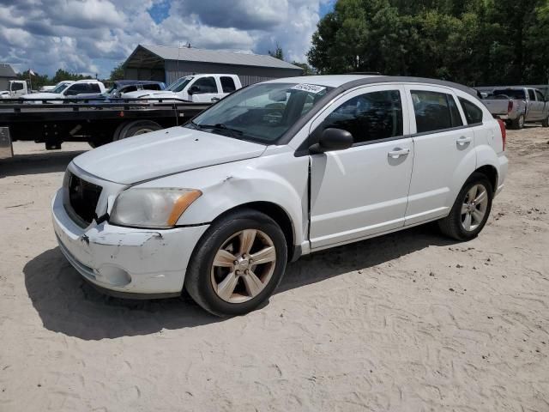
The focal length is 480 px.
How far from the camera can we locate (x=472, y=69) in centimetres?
3344

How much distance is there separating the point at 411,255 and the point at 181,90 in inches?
465

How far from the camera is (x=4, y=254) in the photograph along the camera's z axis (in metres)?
4.48

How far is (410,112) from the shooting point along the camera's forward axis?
4.29m

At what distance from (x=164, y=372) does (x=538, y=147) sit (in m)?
12.8

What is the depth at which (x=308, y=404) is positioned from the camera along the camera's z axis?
8.41 feet

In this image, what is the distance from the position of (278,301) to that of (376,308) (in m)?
0.73

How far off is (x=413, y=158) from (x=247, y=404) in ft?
8.53

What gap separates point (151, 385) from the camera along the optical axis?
268 cm

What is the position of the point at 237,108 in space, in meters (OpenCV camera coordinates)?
(-0.33, -0.87, 4.34)

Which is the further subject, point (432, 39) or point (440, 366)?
point (432, 39)

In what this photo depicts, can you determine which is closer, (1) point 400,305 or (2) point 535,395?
(2) point 535,395

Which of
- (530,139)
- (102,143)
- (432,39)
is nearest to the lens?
(102,143)

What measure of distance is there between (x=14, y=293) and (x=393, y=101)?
11.3 ft

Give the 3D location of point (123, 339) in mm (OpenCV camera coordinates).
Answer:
(-972, 861, 3119)

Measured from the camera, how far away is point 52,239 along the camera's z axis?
491 centimetres

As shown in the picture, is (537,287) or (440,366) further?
(537,287)

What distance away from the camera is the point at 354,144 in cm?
388

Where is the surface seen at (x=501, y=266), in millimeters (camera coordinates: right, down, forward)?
(2090, 557, 4449)

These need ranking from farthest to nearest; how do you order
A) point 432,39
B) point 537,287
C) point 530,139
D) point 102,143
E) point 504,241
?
point 432,39 > point 530,139 > point 102,143 > point 504,241 > point 537,287

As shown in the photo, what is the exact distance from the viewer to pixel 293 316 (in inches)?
136

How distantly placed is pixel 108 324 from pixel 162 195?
1.00m

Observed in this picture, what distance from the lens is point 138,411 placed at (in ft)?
8.14
